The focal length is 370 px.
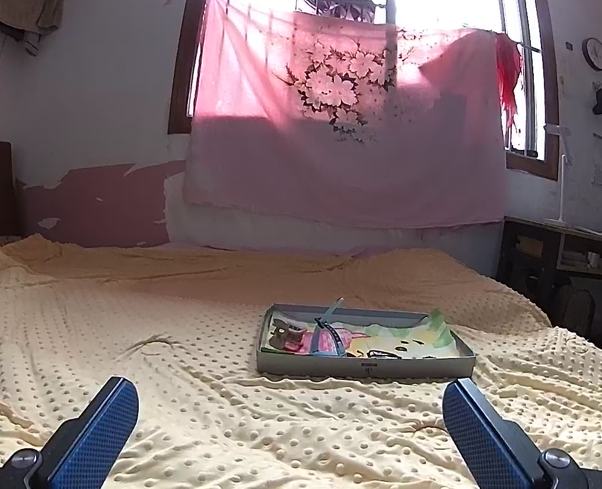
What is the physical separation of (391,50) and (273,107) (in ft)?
1.877

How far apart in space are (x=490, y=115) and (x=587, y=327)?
38.06 inches

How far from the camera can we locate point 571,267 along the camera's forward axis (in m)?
1.099

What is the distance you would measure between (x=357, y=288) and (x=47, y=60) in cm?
179.1

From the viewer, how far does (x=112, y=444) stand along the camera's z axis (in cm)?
8.1

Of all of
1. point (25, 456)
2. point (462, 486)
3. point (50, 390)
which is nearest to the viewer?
point (25, 456)

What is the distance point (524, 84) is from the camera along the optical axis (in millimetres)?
1448

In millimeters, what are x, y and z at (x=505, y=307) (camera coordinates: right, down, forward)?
(535, 154, 835)

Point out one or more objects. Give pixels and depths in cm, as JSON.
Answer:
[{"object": "grey tray", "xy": [364, 367], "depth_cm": 50.5}, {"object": "wide bed", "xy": [238, 457], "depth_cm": 30.4}]

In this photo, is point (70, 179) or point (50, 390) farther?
point (70, 179)

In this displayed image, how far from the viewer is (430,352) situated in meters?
0.611

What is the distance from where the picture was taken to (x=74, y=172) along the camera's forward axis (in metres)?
1.420

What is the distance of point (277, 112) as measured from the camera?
1401 mm

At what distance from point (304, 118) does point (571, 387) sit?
128.5 cm

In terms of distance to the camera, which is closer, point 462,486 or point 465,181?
point 462,486

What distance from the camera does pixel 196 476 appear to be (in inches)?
10.38

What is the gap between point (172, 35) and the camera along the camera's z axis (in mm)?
1339

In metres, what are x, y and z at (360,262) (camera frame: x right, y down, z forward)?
(0.218, 0.064, 1.321)
